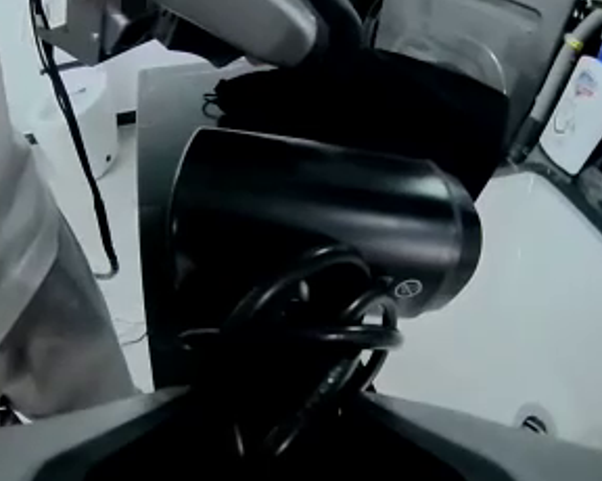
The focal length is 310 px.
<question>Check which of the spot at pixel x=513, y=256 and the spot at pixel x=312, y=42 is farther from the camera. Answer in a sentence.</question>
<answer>Of the spot at pixel x=513, y=256 and the spot at pixel x=312, y=42, the more distant from the viewpoint is the spot at pixel x=513, y=256.</answer>
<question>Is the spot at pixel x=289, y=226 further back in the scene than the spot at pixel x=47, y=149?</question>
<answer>No.</answer>
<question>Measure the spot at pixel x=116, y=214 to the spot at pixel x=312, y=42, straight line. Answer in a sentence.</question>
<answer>distance from the spot at pixel x=116, y=214 to the spot at pixel x=312, y=42 is roughly 152.5 centimetres</answer>
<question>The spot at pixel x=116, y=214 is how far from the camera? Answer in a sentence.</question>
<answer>The spot at pixel x=116, y=214 sits 134.9 centimetres from the camera.</answer>
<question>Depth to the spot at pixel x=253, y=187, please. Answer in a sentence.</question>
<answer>The camera sees the spot at pixel x=253, y=187 at a depth of 10.2 centimetres.</answer>
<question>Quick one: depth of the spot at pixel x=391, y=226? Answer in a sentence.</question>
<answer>The spot at pixel x=391, y=226 appears at a camera distance of 10.9 centimetres.</answer>
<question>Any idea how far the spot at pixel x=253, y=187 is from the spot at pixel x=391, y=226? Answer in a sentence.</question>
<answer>The straight-line distance between the spot at pixel x=253, y=187 and the spot at pixel x=391, y=226 is 4.9 centimetres.</answer>
